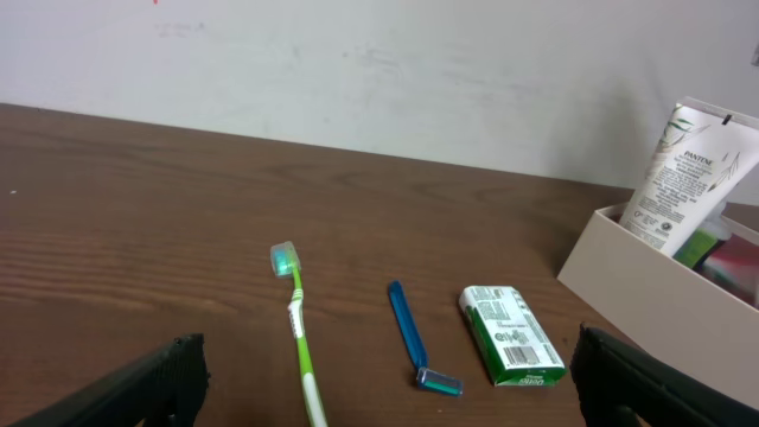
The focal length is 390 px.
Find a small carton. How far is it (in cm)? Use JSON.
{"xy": [520, 356], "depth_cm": 28.8}
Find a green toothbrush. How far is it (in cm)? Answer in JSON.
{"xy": [286, 262], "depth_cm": 34.6}
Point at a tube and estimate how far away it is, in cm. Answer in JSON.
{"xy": [705, 159], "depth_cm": 30.7}
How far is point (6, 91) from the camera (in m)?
0.508
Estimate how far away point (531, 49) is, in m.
0.556
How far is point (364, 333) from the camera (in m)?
0.311
